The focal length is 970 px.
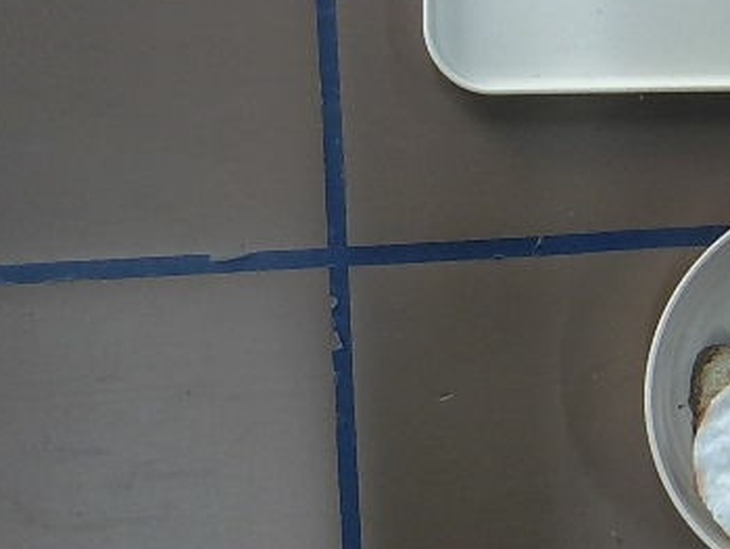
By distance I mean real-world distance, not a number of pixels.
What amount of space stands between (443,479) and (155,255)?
185 millimetres

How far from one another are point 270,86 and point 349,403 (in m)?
0.164

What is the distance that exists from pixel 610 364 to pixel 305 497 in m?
0.169

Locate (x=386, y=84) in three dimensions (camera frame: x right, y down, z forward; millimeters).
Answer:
(11, -95, 487)

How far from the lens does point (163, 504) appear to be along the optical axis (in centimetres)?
48.6

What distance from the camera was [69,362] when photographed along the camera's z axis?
0.484 m

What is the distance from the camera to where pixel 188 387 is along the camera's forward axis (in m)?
0.486

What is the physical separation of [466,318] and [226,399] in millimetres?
128

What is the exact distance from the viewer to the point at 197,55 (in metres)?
0.484

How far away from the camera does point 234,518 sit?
0.487 metres

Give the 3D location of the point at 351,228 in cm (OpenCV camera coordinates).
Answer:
(-0.7, -2.3, 48.8)

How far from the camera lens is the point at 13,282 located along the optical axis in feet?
1.582

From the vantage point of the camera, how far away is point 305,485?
0.489 meters

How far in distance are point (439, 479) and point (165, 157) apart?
213mm

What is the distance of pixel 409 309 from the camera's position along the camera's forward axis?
1.605 feet

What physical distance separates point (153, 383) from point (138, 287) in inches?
1.94

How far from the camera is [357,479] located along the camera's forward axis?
489 millimetres

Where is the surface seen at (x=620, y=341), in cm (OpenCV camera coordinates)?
(12.9, 3.4, 49.3)
